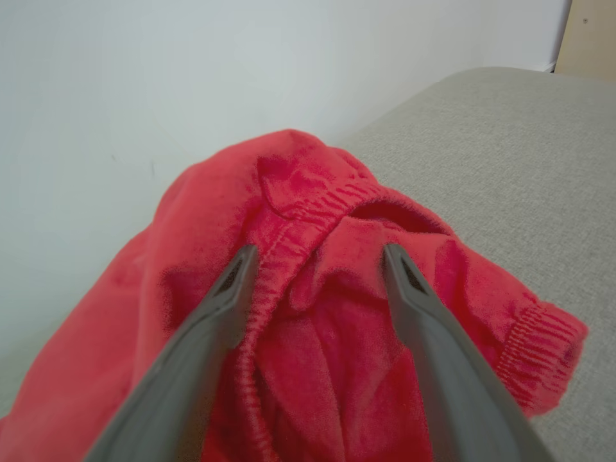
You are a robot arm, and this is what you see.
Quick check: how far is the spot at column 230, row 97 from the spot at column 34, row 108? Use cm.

About 22.1 centimetres

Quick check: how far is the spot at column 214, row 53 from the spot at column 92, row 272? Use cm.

About 34.1 centimetres

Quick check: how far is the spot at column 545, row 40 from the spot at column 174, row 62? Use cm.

About 97.9 centimetres

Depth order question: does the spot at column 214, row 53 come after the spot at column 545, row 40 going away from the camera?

No

